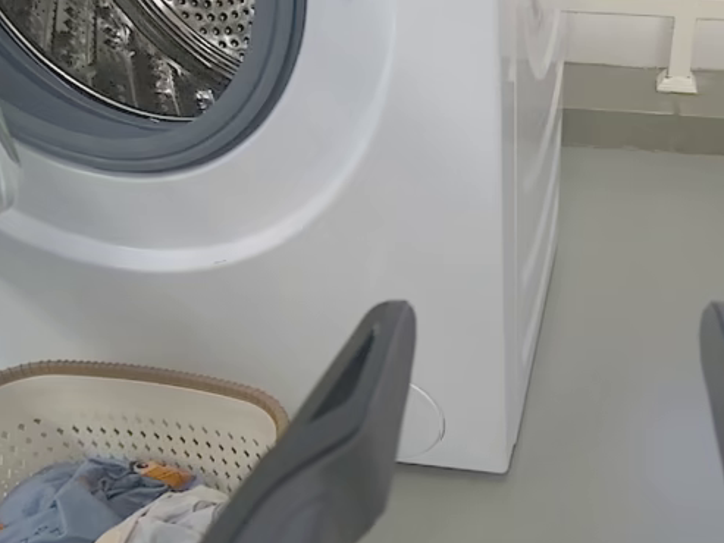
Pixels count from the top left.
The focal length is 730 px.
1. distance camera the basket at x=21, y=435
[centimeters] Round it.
67
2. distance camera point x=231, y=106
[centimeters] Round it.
51
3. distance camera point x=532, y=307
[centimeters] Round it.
69
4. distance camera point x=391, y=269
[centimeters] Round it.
53
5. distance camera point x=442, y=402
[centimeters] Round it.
60
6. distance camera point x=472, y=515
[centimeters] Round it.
63
